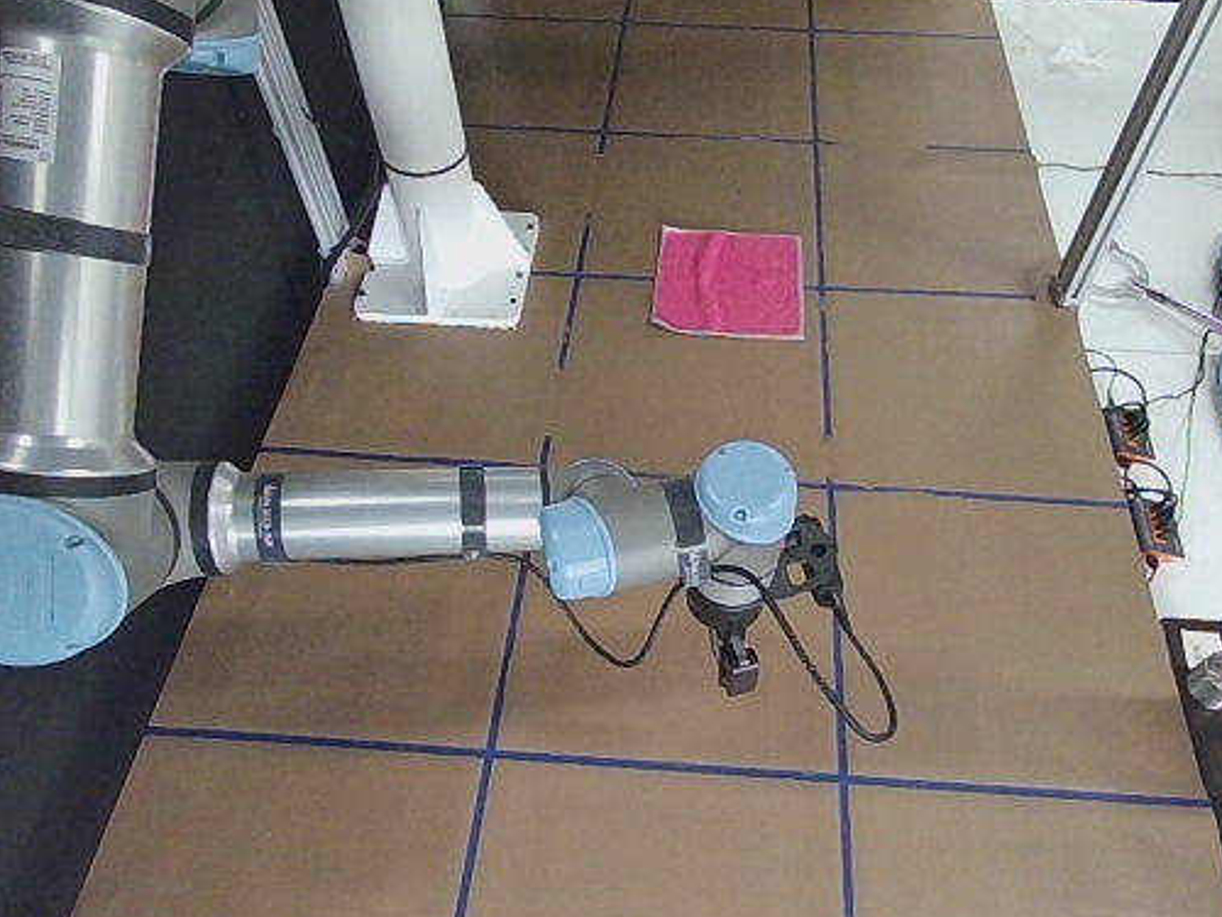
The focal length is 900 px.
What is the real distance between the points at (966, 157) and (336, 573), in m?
1.313
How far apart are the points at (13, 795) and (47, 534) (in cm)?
59.9
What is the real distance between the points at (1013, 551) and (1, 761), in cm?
118.8
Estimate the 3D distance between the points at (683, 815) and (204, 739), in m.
0.552
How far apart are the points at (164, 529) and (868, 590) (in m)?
0.794
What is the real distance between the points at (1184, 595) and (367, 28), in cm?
130.6
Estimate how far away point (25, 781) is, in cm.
97.8
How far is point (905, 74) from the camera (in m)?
1.833
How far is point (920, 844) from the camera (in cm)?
96.6
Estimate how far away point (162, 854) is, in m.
0.959
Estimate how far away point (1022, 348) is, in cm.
138.7
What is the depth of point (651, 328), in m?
1.406
